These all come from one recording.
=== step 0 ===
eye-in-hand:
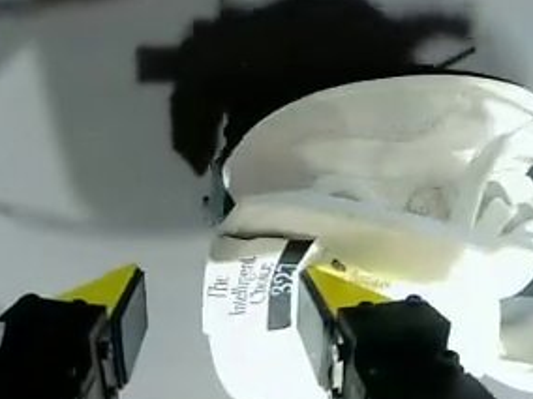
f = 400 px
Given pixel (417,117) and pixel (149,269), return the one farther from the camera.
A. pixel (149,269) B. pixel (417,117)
A
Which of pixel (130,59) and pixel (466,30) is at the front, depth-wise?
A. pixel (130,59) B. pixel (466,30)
B
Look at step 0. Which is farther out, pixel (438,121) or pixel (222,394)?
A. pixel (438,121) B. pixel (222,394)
B
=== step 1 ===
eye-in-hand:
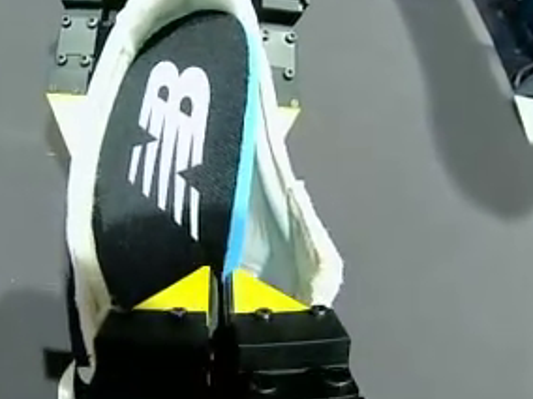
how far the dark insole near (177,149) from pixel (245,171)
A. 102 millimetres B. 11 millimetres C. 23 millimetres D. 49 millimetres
C
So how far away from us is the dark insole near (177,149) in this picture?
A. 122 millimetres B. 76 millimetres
A
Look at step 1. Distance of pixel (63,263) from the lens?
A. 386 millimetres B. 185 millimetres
B
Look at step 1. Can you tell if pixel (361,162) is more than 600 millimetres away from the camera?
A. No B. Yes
A
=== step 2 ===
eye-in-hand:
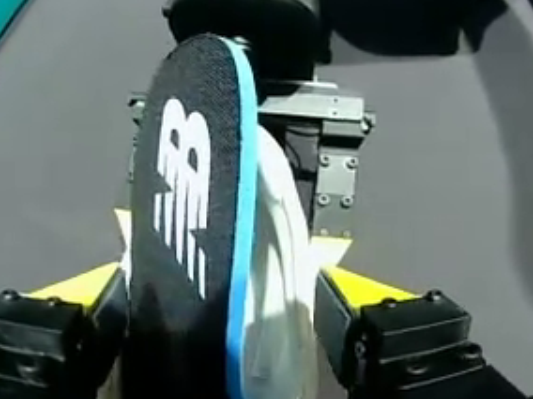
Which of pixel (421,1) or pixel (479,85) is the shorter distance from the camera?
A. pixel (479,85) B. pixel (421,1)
A
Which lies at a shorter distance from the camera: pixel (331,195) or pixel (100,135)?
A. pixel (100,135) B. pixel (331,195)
B
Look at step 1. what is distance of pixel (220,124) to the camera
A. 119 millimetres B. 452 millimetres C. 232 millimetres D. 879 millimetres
A
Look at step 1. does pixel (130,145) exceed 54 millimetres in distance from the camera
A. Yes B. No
A
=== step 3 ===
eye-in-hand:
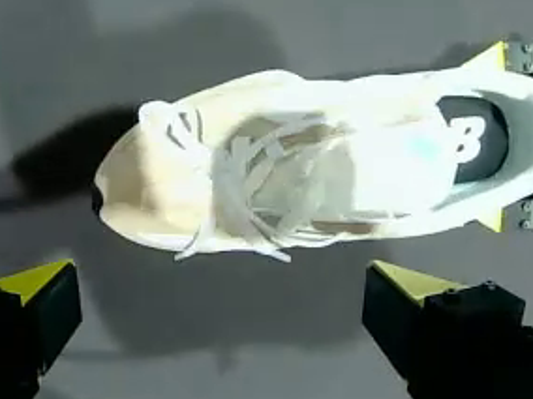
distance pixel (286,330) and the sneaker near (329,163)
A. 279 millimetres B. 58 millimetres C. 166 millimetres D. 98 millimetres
C
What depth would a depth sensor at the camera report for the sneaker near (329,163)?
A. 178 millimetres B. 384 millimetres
A
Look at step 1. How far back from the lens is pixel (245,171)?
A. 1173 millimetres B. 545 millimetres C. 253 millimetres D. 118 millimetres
D
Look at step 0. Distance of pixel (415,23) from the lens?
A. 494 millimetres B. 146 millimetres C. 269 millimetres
B
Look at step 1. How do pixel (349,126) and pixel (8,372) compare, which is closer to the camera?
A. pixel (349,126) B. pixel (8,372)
B
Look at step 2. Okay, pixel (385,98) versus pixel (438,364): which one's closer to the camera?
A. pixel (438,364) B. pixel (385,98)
A
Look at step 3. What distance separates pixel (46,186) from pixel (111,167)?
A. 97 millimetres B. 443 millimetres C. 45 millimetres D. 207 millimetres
A
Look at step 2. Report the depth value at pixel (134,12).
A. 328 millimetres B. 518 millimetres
A
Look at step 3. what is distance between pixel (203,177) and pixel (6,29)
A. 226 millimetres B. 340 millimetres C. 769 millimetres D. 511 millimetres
A
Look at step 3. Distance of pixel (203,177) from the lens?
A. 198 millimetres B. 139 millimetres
A
